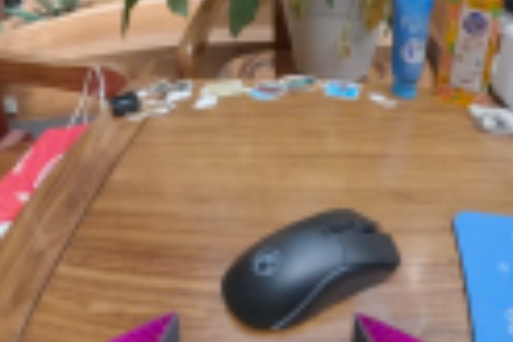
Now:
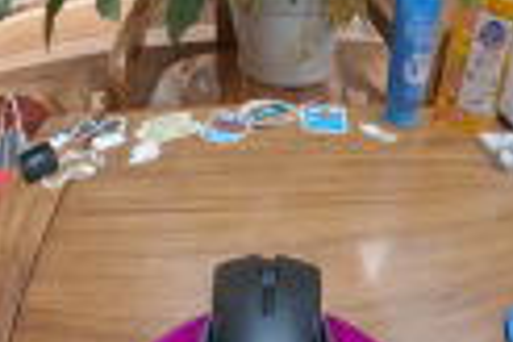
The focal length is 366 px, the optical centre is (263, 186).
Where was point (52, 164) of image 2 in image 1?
[135, 106]
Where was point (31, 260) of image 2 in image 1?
[116, 158]
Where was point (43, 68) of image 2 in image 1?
[116, 56]
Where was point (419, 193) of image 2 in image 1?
[402, 137]
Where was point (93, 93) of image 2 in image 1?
[162, 78]
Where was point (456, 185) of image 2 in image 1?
[436, 136]
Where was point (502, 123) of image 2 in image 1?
[494, 100]
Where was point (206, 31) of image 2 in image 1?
[265, 32]
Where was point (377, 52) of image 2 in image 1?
hidden
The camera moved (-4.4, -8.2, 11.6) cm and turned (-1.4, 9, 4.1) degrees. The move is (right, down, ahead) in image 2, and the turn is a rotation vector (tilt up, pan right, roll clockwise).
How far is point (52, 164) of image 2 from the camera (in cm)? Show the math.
Match in image 1: (135, 106)
Lens distortion: too large to triangulate
Estimated depth ≈ 30.5 cm
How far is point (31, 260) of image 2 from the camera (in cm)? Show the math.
Match in image 1: (116, 158)
Lens distortion: too large to triangulate
Estimated depth ≈ 22.9 cm
